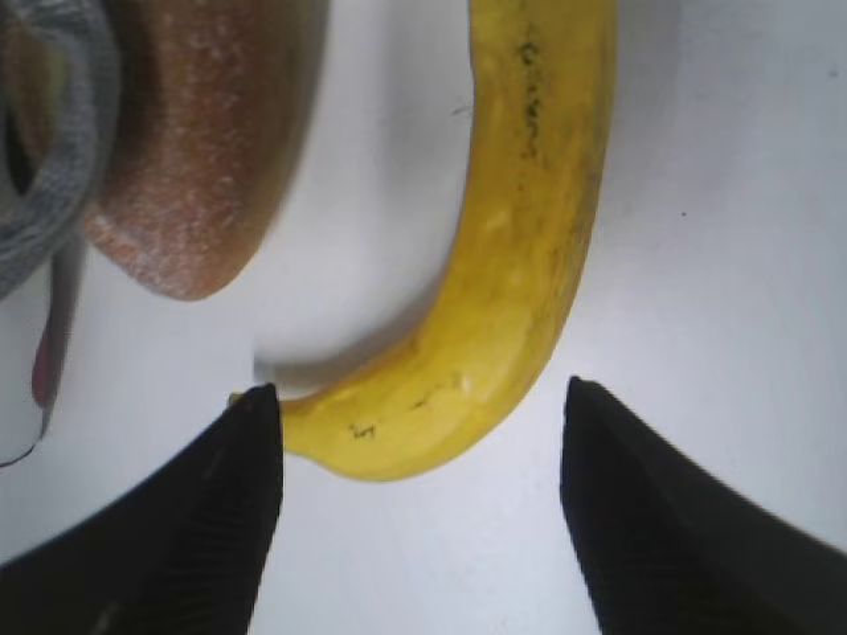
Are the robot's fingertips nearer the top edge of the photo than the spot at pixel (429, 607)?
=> yes
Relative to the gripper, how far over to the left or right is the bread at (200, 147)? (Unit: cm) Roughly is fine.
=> left by 6 cm
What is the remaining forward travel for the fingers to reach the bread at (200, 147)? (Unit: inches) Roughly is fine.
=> about 4 in
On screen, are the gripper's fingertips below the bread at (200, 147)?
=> yes
